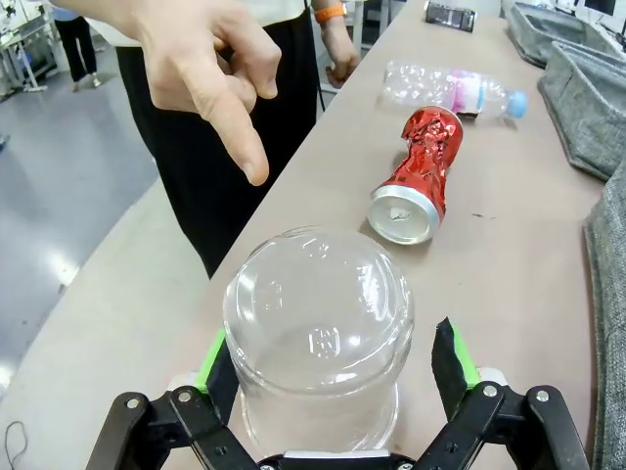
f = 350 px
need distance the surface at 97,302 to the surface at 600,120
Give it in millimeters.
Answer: 1599
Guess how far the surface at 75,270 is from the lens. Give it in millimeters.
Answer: 1403
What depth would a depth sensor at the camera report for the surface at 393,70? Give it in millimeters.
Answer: 357
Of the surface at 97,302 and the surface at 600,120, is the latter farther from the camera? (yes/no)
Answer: no
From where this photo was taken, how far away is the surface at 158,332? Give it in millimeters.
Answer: 1180
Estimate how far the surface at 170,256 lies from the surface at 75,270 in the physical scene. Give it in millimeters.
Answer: 524
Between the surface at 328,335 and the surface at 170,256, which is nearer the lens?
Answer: surface at 328,335
